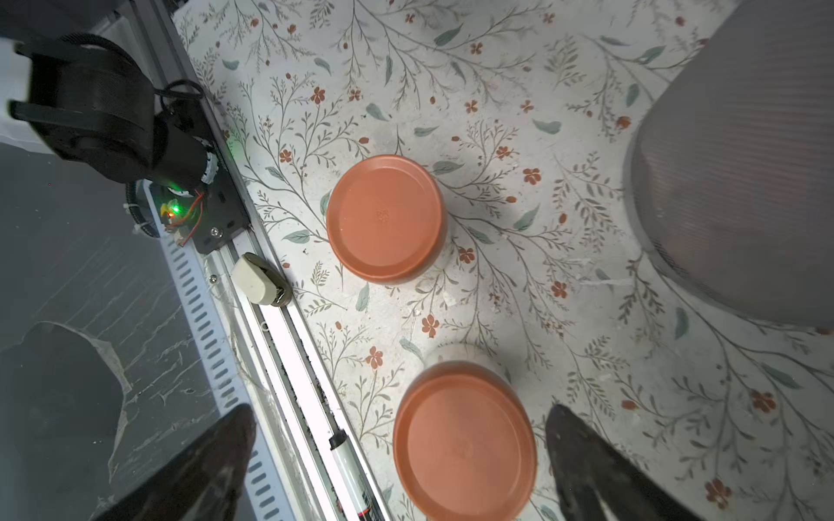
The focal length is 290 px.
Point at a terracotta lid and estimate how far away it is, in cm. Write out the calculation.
Position in the image: (386, 212)
Endpoints: (386, 155), (386, 283)
Apparent size = 283 - 155 = 128 px
Actual size ~ 8.1 cm
Depth = focal length * actual size / apparent size = 290 * 8.1 / 128 = 18.4 cm
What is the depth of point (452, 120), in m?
0.312
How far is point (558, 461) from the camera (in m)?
0.090
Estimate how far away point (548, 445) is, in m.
0.097
